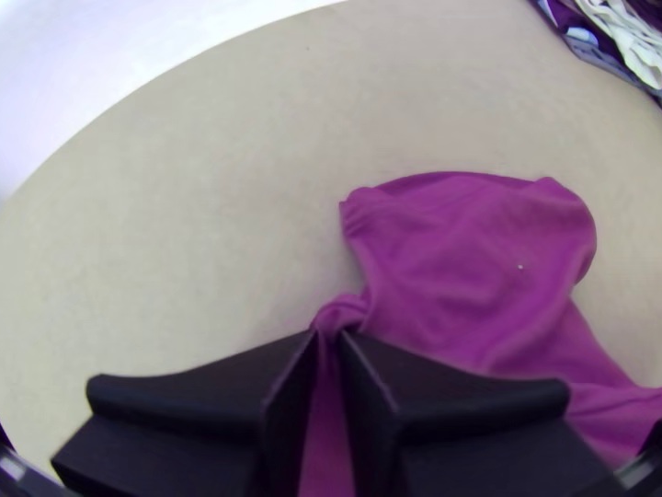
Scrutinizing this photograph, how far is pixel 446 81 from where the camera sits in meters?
0.22

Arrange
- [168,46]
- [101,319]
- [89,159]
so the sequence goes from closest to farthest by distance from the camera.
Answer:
[101,319] < [89,159] < [168,46]

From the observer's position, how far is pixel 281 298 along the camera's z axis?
17.3cm

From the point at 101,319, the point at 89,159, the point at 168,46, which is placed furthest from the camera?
the point at 168,46

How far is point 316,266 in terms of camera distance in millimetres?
178

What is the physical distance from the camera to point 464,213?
0.15 m

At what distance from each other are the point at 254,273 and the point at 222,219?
41mm

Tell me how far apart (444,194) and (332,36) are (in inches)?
7.17

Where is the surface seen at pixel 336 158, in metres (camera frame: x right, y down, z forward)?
(0.004, -0.057, 0.197)

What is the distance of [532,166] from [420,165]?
94 millimetres

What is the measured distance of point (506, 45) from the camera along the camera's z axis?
23.9 cm

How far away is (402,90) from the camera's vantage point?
0.21 meters

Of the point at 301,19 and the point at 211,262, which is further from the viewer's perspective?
the point at 301,19

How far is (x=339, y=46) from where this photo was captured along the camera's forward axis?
22.9 cm

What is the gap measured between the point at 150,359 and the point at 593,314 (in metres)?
0.30

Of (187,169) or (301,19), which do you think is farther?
(301,19)

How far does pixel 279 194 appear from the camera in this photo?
0.19m

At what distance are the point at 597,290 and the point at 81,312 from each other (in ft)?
1.22

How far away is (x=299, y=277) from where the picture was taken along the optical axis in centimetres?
17.6

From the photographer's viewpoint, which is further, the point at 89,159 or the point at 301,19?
the point at 301,19

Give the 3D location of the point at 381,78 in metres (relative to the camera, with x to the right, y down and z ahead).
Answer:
(0.039, -0.131, 0.217)

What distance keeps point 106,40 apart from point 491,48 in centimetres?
42.9

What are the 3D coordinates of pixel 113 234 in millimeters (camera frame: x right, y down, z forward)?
(-151, -11, 184)
